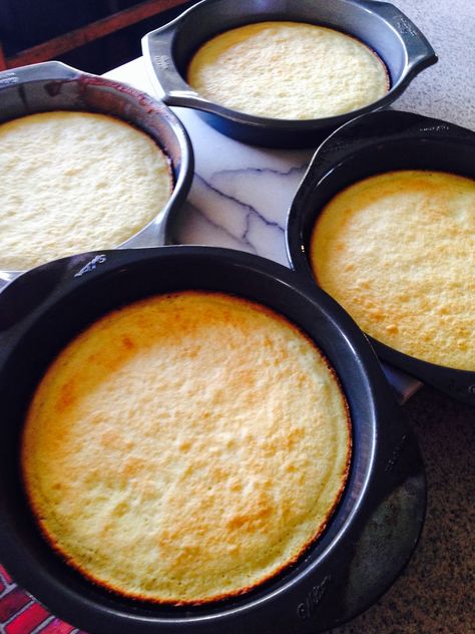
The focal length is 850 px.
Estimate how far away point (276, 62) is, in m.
0.875
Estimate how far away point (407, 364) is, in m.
0.615
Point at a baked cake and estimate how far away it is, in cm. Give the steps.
Position in the image: (186, 447)
Endpoints: (33, 505), (340, 387)
Apparent span = √((340 − 33)² + (505 − 387)²) = 329 px
Real span ≈ 23.2 cm
Depth = focal length × real span ÷ apparent span = 850 × 23.2 ÷ 329 = 59.9 cm
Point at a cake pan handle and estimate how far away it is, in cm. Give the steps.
Position in the image: (168, 69)
Endpoints: (151, 31), (185, 106)
Apparent span = √((185 − 151)² + (106 − 31)²) = 82 px
Real span ≈ 7.5 cm
Depth = focal length × real span ÷ apparent span = 850 × 7.5 ÷ 82 = 77.7 cm
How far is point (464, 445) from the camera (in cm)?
71.1
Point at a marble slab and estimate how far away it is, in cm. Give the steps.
Position in the image: (241, 193)
Endpoints: (129, 63), (409, 394)
Apparent span = √((409 − 129)² + (394 − 63)²) = 434 px
Real span ≈ 39.2 cm
Depth = focal length × real span ÷ apparent span = 850 × 39.2 ÷ 434 = 76.8 cm
